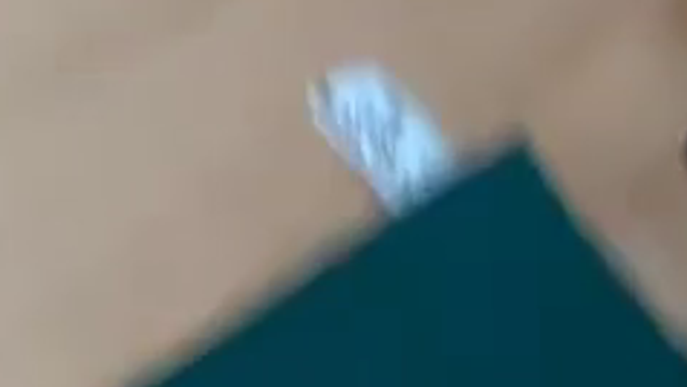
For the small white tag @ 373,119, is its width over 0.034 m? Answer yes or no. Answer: yes
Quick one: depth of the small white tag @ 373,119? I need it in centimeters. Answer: 31 cm
